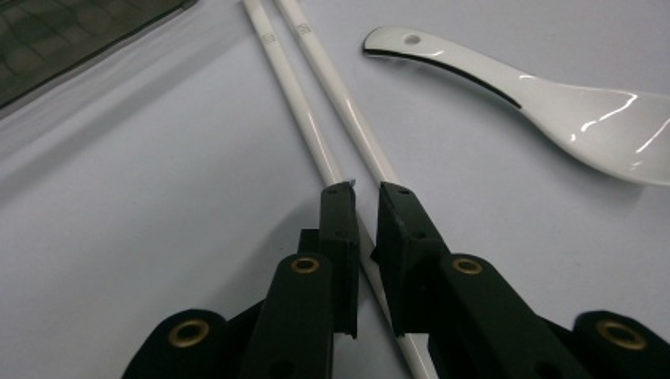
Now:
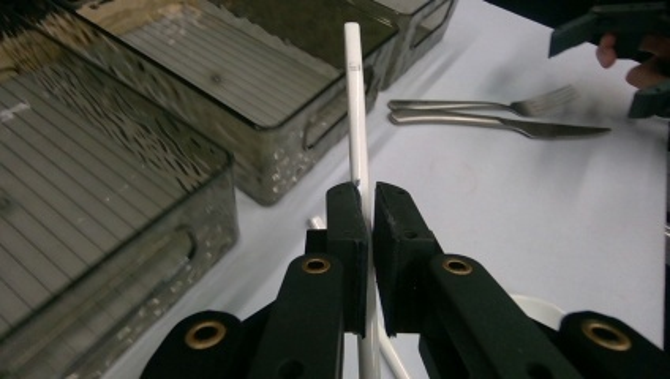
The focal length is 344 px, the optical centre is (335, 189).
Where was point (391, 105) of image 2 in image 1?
out of view
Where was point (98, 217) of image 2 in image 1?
out of view
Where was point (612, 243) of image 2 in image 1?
out of view
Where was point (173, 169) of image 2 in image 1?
out of view
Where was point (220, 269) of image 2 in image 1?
[169, 28]
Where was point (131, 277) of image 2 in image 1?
out of view
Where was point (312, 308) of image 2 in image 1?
on the gripper
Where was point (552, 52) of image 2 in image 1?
out of view
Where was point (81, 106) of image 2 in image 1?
out of view
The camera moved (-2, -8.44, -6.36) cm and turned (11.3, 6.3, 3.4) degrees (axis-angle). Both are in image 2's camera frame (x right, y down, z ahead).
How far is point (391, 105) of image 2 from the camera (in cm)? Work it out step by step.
Same point in image 1: out of view, so can't triangulate
Depth ≈ 32.0 cm
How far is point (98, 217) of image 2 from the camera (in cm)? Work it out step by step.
Same point in image 1: out of view, so can't triangulate
Depth ≈ 21.8 cm
